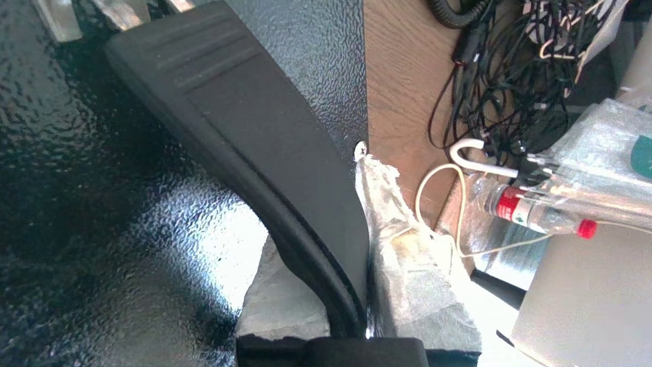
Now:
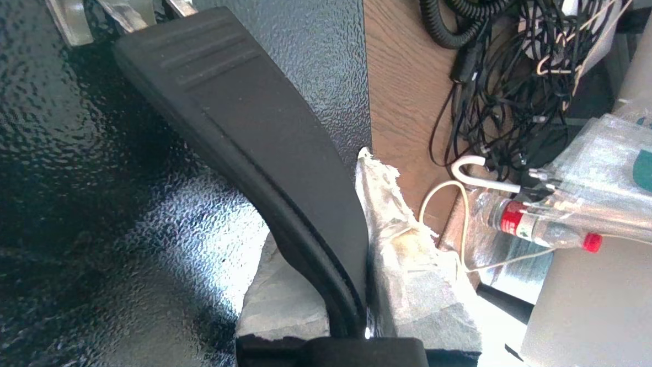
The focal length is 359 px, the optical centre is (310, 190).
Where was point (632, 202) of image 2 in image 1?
[628, 188]
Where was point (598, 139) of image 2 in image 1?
[597, 125]
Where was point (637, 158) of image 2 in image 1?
[635, 144]
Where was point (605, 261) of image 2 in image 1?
[600, 248]
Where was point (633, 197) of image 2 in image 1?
[629, 183]
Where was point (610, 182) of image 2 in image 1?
[607, 167]
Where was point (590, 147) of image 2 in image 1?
[589, 132]
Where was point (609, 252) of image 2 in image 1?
[603, 239]
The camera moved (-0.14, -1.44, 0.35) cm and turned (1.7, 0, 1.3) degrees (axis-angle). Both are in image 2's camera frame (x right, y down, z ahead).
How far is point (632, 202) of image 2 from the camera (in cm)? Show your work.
In image 1: (628, 188)
Lens distortion: small
Corrected for the turn = (628, 188) rotated by (-1.7, 0, -1.3) degrees = (628, 191)
Shift in y = 191 - 202 = -11 px
Pixels from centre = 191 - 190 = 1 px
Depth = (focal length · move down - pixels from centre · move ahead) / shift = (359 · (-1.44) - 1 · 0.35) / (-11) = (-516.96 - 0.35) / (-11) = -517.31 / (-11) = 47.0 cm
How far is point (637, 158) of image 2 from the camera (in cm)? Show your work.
In image 1: (635, 144)
Lens distortion: small
Corrected for the turn = (635, 144) rotated by (-1.7, 0, -1.3) degrees = (633, 147)
Shift in y = 147 - 158 = -11 px
Pixels from centre = 147 - 190 = -43 px
Depth = (focal length · move down - pixels from centre · move ahead) / shift = (359 · (-1.44) - (-43) · 0.35) / (-11) = (-516.96 - (-15.05)) / (-11) = -501.91 / (-11) = 45.6 cm
